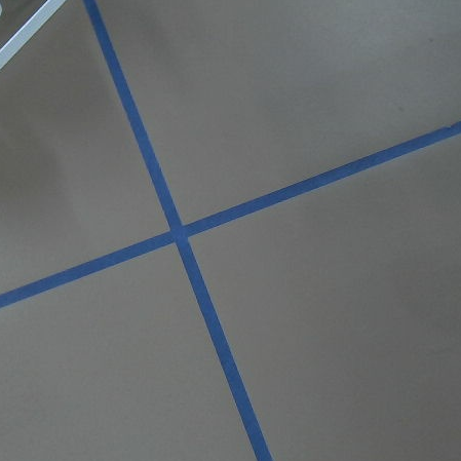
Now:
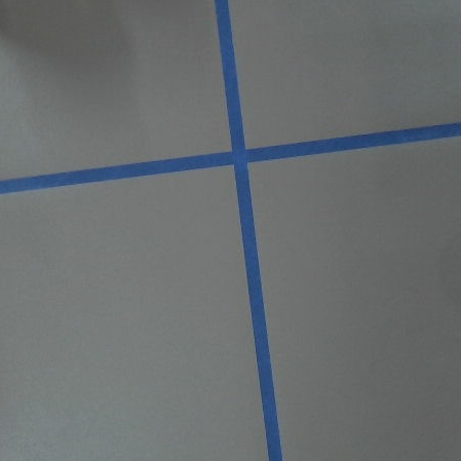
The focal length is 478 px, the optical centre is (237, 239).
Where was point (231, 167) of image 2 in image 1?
[173, 245]
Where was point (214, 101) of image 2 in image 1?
[143, 191]
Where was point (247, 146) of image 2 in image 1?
[184, 222]
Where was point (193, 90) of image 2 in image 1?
[123, 186]
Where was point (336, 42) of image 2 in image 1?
[239, 117]
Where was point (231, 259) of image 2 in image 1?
[194, 332]
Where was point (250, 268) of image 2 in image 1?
[214, 336]
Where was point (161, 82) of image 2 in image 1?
[92, 186]
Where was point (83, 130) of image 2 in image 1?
[26, 247]
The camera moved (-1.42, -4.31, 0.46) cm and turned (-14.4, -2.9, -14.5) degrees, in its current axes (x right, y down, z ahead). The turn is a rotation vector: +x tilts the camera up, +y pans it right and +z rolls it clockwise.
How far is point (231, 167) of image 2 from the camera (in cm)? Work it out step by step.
Match in image 1: (173, 245)
Lens distortion: small
Corrected for the turn = (173, 245) rotated by (14.4, 2.9, 14.5) degrees = (212, 110)
Parallax in y = 110 - 167 = -57 px
Pixels from centre = 110 - 239 = -129 px
Depth = (focal length * move down - pixels from centre * move ahead) / parallax = (478 * (-4.31) - (-129) * 0.46) / (-57) = (-2060.18 - (-59.34)) / (-57) = -2000.84 / (-57) = 35.1 cm
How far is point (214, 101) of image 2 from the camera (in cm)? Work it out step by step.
Match in image 1: (143, 191)
Lens distortion: small
Corrected for the turn = (143, 191) rotated by (14.4, 2.9, 14.5) degrees = (194, 45)
Parallax in y = 45 - 101 = -56 px
Pixels from centre = 45 - 239 = -194 px
Depth = (focal length * move down - pixels from centre * move ahead) / parallax = (478 * (-4.31) - (-194) * 0.46) / (-56) = (-2060.18 - (-89.24)) / (-56) = -1970.94 / (-56) = 35.2 cm
